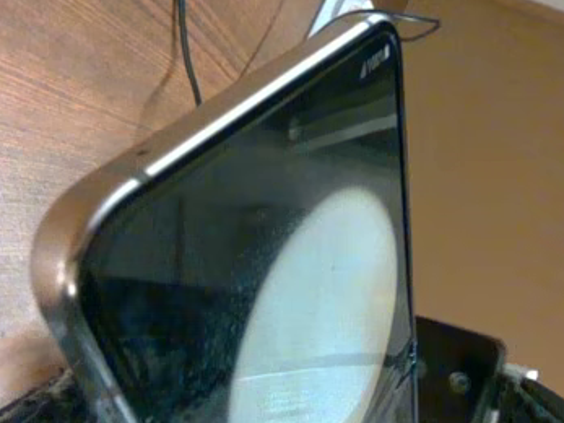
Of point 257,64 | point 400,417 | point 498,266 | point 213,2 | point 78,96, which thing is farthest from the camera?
point 498,266

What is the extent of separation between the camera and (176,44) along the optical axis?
384 millimetres

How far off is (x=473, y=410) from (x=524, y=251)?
2.542ft

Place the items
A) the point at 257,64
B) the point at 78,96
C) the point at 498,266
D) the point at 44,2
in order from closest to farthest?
the point at 44,2
the point at 78,96
the point at 257,64
the point at 498,266

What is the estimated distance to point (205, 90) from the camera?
0.452 metres

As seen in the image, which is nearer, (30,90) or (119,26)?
(30,90)

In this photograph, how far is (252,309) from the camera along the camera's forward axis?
3.64 inches

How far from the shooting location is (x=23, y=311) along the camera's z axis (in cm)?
36.9

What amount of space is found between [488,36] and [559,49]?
127 mm

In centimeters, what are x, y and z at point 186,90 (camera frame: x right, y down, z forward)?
(-7.6, -9.6, 42.6)

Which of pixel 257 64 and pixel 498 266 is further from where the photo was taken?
pixel 498 266

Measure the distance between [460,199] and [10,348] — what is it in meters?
0.774

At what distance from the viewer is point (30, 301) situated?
368 mm

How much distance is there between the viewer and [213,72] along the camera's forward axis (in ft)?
1.478

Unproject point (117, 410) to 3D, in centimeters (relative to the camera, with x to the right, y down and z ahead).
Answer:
(-2.2, 2.7, 7.3)

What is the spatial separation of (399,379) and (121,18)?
10.70 inches

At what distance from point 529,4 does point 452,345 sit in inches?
36.79

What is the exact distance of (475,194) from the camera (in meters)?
0.935

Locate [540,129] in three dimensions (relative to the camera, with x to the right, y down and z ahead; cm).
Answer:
(45.9, -14.6, 91.1)

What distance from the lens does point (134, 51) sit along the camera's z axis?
0.347 meters

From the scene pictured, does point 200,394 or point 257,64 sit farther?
point 257,64

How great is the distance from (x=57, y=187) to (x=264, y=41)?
0.256 meters

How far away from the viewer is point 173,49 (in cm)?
38.4
